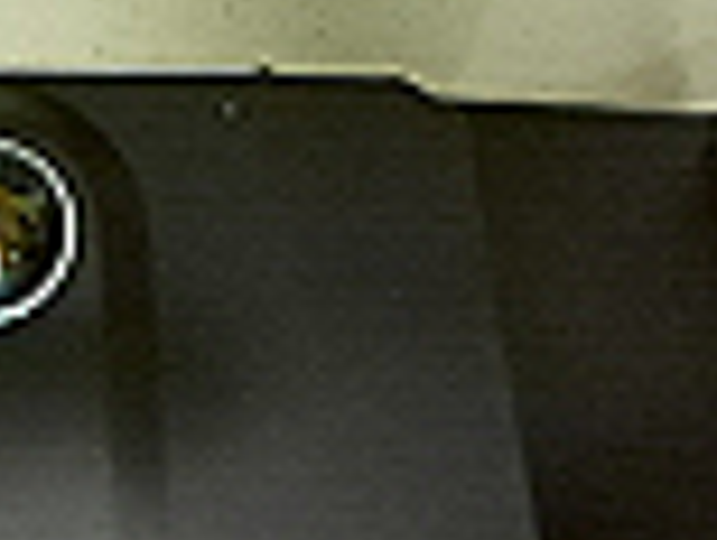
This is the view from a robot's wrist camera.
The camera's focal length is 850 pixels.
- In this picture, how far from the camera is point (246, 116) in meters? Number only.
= 0.271
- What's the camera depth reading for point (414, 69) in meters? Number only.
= 0.646
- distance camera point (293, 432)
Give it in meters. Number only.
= 0.258
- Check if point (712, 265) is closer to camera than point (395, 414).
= no
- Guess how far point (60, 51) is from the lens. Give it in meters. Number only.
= 0.526
